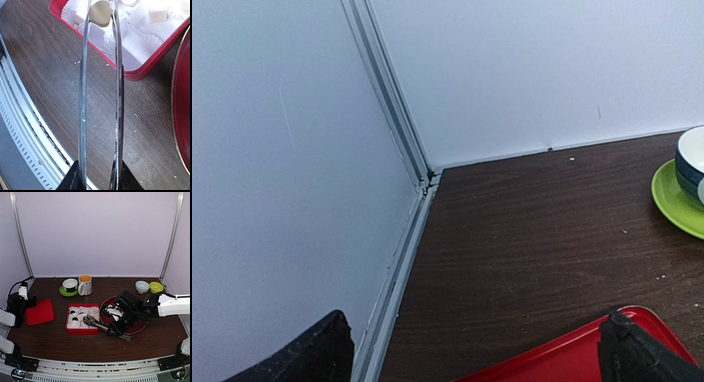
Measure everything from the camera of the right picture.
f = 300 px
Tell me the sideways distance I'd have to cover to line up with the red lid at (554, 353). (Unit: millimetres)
right 63 mm
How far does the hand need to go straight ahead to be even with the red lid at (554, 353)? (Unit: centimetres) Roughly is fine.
6 cm
